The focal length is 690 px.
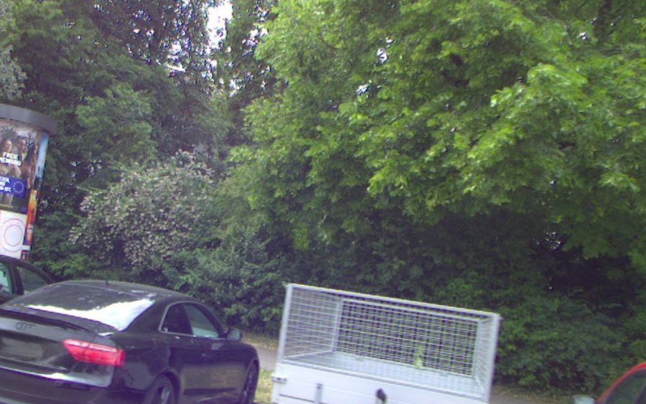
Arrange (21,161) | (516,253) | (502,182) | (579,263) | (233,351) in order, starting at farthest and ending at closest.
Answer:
(579,263) → (516,253) → (21,161) → (502,182) → (233,351)

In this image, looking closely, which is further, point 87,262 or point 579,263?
point 87,262

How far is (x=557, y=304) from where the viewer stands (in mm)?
13525

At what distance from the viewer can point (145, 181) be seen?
1753cm

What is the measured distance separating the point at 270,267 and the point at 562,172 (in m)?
7.01

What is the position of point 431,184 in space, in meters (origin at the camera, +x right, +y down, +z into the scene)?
(1.84, -0.28, 12.72)

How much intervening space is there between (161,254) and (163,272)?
0.46 meters

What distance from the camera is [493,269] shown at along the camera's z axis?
47.9 ft

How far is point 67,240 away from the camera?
1891 cm

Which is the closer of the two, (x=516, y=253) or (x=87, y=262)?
(x=516, y=253)

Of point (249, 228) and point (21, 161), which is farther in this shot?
point (249, 228)

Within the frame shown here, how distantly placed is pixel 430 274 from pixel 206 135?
11.3 metres

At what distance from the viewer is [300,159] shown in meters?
15.1

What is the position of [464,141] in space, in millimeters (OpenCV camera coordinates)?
(2229, -923, 11926)

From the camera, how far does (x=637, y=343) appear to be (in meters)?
13.3

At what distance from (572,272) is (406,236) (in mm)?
3853

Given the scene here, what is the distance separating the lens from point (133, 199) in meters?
17.8

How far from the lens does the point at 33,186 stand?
516 inches

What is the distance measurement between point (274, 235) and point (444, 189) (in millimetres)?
5359

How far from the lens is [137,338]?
213 inches

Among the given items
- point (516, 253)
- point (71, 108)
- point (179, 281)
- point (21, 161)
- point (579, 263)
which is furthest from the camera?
point (71, 108)

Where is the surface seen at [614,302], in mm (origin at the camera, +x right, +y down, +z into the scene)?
(5737, 1998, 14949)

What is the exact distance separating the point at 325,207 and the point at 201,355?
8.67 metres
